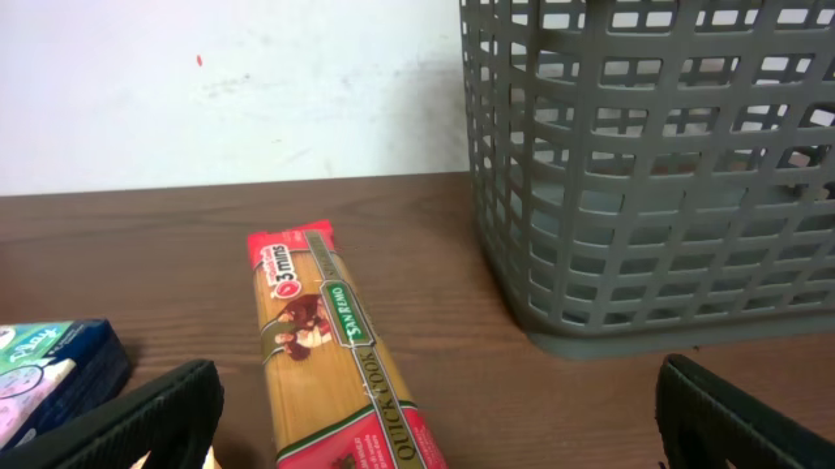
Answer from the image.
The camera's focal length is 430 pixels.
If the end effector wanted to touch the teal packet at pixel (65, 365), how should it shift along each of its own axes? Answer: In the end effector's own frame, reaching the teal packet at pixel (65, 365) takes a move of 214 millimetres to the left, 110 millimetres down and 121 millimetres forward.
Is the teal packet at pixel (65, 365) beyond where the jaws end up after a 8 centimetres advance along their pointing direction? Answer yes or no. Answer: Yes
